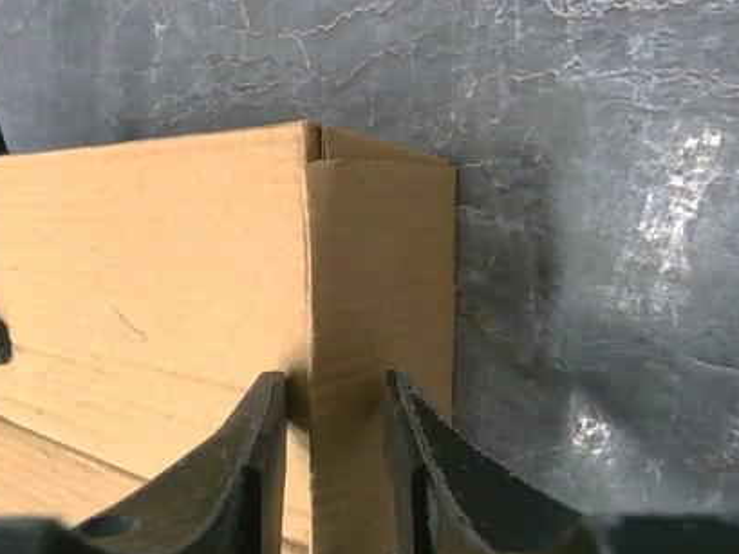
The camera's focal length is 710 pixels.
**Give the depth of the spot at column 456, row 103 relative to the camera.**
About 172 mm from the camera.

**Find the depth of the spot at column 103, row 356.**
It's roughly 192 mm from the lens.

**For this image, determine the depth of the spot at column 405, row 222.**
The camera is 158 mm from the spot at column 405, row 222.

**Report the point-to-point distance between the spot at column 271, row 130 and the spot at column 456, row 103.**
Around 52 mm.

